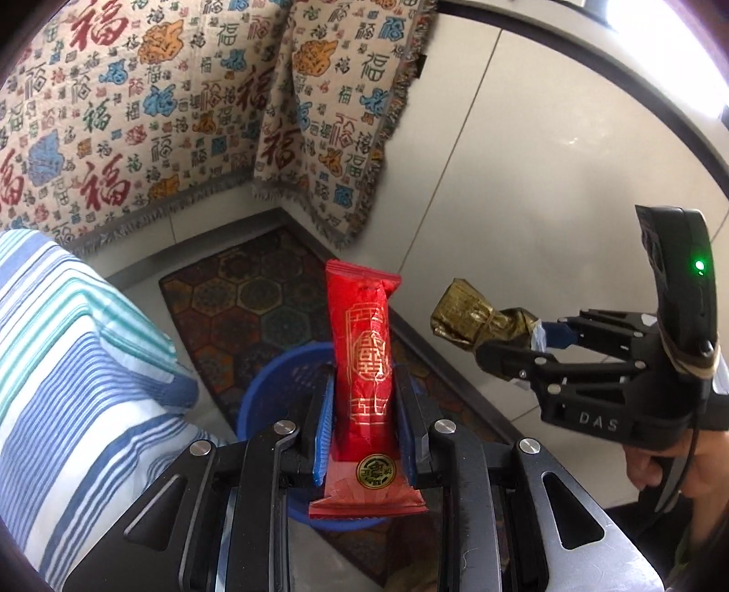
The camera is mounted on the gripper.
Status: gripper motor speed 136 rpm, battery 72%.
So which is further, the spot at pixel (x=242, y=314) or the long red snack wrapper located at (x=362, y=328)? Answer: The spot at pixel (x=242, y=314)
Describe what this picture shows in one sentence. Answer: A black gripper holds a shiny packet over a round blue container on a patterned floor, with a striped cloth on the left and a hand holding another gripper on the right.
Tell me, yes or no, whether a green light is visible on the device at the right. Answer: Yes, a green light is on.
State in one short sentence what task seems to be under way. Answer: Wrappers seem to be getting picked up with grippers, perhaps to drop into the round blue container below.
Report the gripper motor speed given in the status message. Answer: The gripper motor speed is 136 rpm.
